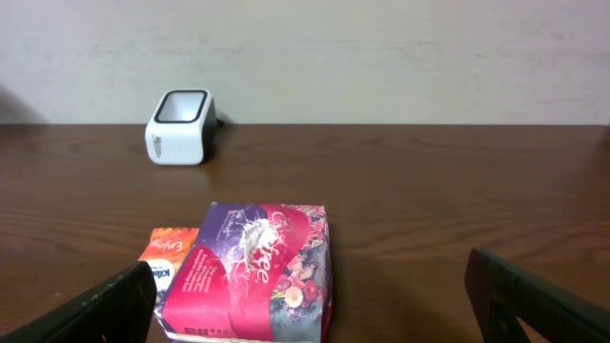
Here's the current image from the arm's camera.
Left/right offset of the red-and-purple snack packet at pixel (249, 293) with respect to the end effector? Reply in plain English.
To line the gripper up with the red-and-purple snack packet at pixel (249, 293), it needs to move 3.8 cm left.
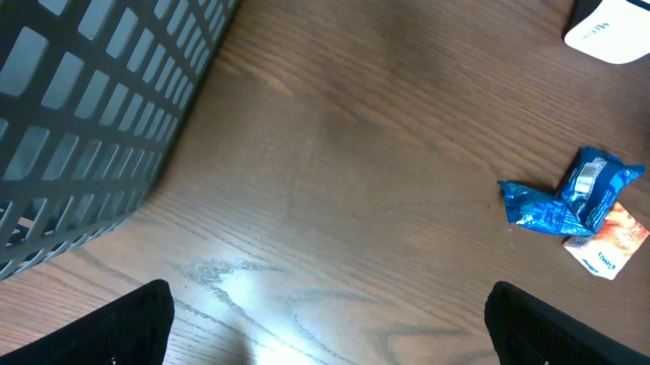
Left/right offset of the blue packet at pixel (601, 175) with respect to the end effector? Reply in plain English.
To line the gripper up with the blue packet at pixel (601, 175), it needs to move 30.1 cm right.
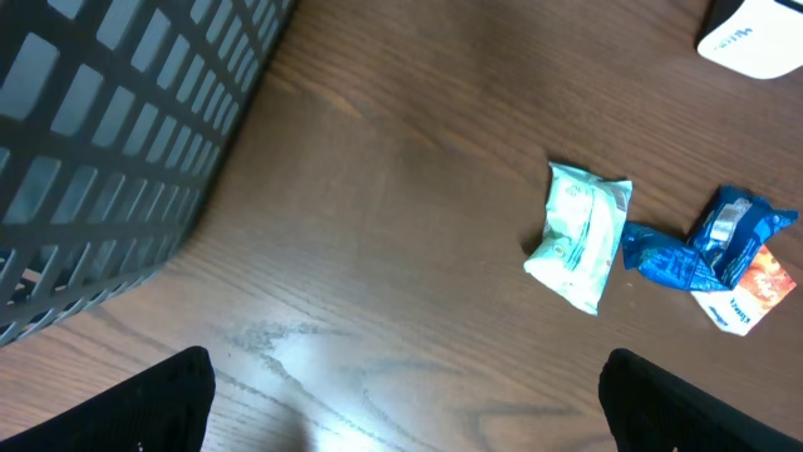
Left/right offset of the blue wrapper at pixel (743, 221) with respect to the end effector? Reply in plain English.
To line the gripper up with the blue wrapper at pixel (743, 221), it needs to move 30.0 cm right.
